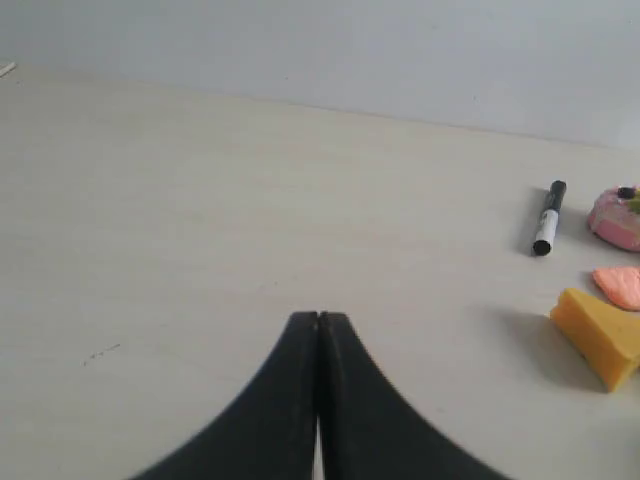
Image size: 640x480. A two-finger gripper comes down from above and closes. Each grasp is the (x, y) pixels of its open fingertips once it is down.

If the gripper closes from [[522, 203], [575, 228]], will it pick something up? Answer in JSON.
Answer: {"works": true}

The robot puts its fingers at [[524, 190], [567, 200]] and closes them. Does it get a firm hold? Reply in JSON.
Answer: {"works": false, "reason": "off_balance"}

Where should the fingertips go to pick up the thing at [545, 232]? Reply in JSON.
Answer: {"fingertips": [[530, 211], [566, 224]]}

